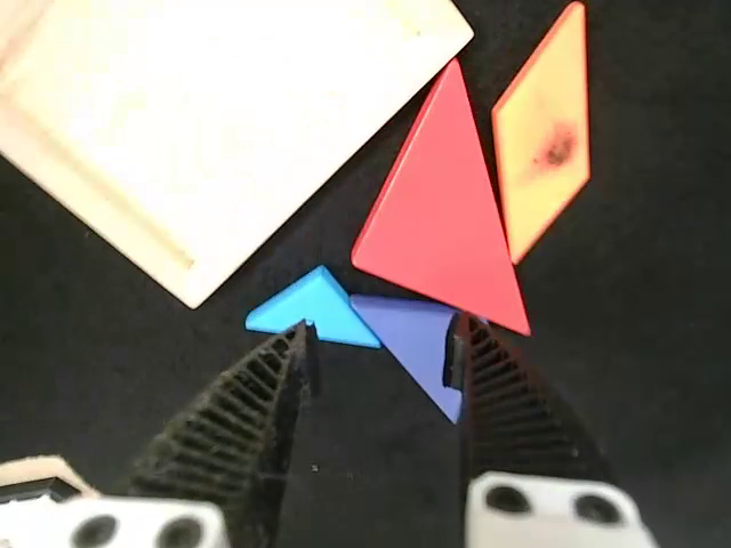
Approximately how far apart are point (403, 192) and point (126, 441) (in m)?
0.151

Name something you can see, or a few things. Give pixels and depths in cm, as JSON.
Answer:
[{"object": "large red triangle", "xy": [440, 218], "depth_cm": 16.4}, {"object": "darker blue triangle", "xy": [414, 340], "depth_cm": 18.4}, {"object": "small light-blue triangle", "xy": [306, 309], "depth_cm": 17.6}, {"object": "tray", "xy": [218, 127], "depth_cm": 15.6}, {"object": "orange parallelogram", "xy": [543, 137], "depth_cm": 15.1}]

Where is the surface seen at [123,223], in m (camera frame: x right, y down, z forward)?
(-0.075, -0.014, 0.167)

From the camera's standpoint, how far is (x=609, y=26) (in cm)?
14.6

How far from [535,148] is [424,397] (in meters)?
0.102

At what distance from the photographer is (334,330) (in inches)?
7.09

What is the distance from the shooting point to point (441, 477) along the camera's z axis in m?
0.221

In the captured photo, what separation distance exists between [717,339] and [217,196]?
0.610 feet

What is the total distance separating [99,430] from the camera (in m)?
0.207

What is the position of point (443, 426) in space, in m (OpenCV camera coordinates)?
(0.034, 0.064, 0.208)

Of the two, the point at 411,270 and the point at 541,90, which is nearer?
the point at 541,90

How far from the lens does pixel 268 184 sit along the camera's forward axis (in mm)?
162

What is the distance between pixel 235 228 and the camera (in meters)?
0.168

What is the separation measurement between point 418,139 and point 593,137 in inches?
2.15

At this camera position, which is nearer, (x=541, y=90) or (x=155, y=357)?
(x=541, y=90)

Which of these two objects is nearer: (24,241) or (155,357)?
(24,241)

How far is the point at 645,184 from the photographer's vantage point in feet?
0.544

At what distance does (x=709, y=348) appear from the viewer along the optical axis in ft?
0.635
